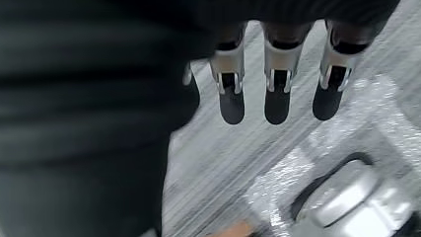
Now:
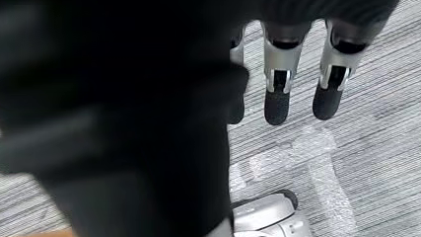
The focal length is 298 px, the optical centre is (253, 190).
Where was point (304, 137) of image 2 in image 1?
[359, 93]
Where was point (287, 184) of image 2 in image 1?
[356, 147]
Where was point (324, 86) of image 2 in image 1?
on the gripper
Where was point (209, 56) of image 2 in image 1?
on the gripper
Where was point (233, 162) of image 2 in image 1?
[292, 148]
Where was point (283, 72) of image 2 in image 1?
on the gripper
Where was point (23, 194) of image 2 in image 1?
out of view
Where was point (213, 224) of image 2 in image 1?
on the gripper
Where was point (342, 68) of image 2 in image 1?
on the gripper
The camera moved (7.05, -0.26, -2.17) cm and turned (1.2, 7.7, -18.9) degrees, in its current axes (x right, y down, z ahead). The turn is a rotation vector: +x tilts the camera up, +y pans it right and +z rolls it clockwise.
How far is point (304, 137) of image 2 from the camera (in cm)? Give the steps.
In image 1: (359, 93)
Lens distortion: small
With the camera's turn undone = (359, 93) rotated by (-1.2, -7.7, 18.9) degrees = (339, 135)
Disparity in x = 339 - 304 = 35 px
Pixels from centre = 339 - 253 = 86 px
Depth = (focal length * move right - pixels from centre * move ahead) / disparity = (298 * 7.05 - 86 * (-2.17)) / 35 = (2100.9 - (-186.62)) / 35 = 2287.52 / 35 = 65.4 cm
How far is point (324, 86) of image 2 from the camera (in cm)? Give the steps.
In image 1: it moves with the camera, so can't triangulate
Depth by eye ~ 16.1 cm
